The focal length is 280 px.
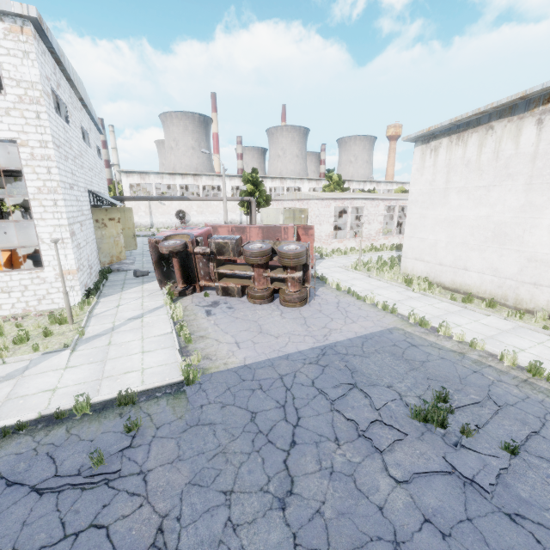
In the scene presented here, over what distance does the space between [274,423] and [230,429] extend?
93 cm

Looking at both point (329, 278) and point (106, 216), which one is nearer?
point (329, 278)

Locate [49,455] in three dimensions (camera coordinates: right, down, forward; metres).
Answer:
(-4.17, 3.33, 5.08)

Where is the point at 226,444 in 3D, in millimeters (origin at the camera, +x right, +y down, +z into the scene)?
(-946, 3308, 5359)

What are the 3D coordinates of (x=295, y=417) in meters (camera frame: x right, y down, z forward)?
(0.44, 3.13, 6.04)

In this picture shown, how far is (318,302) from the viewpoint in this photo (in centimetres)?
1296

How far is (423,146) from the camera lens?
1509 centimetres

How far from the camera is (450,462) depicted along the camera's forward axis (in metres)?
4.92

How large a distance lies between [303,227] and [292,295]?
7.99 meters

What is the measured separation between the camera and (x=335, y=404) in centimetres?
643

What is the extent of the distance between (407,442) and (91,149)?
25469 mm

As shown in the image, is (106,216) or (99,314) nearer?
(99,314)

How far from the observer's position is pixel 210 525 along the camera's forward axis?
4.02m

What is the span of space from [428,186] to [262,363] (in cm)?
1348

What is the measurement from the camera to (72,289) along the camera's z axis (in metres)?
12.4

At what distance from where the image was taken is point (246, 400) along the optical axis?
258 inches

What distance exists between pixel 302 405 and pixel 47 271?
12262 millimetres

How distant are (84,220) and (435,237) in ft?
63.4

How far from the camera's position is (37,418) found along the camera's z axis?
5988 mm

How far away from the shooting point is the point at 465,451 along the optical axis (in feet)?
17.0

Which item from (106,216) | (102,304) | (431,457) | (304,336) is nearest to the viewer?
(431,457)

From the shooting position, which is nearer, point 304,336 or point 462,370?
point 462,370

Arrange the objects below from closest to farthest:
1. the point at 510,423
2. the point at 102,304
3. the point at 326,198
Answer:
the point at 510,423
the point at 102,304
the point at 326,198
